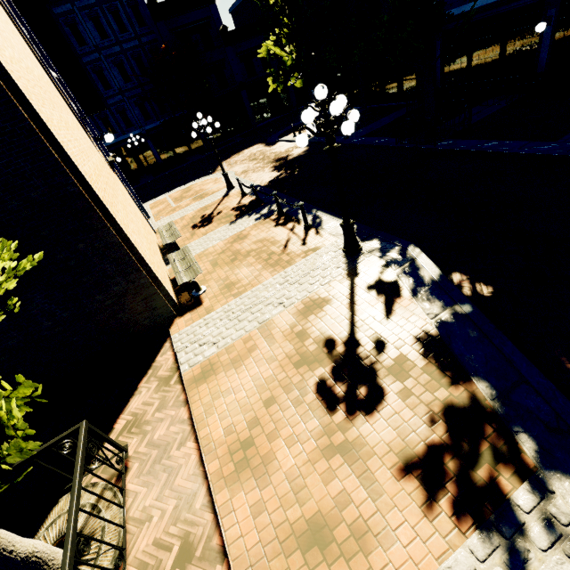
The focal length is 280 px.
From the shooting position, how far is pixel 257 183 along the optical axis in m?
15.1

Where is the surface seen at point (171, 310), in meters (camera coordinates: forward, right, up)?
(7.44, -2.96, -0.66)

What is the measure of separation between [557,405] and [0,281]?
679 cm

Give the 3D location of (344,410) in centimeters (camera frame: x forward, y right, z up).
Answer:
(429, 89, -188)

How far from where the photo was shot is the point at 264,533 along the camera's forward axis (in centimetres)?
345

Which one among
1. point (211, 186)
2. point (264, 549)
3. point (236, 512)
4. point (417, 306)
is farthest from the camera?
point (211, 186)

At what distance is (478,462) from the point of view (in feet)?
11.0

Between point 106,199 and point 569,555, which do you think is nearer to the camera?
point 569,555

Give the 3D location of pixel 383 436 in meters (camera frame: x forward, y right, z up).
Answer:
(3.85, 1.33, -2.05)

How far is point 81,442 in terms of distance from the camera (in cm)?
400

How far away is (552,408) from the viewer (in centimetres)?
350

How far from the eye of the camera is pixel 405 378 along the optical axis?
4.39m

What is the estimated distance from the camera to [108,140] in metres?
11.2

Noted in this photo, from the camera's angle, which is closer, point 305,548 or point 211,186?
point 305,548

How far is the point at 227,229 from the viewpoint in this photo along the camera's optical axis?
11.1 m

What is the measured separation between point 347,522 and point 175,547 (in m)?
2.31

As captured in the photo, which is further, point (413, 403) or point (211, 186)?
point (211, 186)

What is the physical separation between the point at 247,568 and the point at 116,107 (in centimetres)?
3225

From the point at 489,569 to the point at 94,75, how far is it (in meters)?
34.1

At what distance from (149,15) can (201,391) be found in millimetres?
32006

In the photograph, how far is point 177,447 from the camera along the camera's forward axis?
4.80 meters

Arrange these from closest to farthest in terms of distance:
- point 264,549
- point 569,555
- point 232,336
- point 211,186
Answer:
point 569,555 → point 264,549 → point 232,336 → point 211,186

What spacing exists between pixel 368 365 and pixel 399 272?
8.09 feet
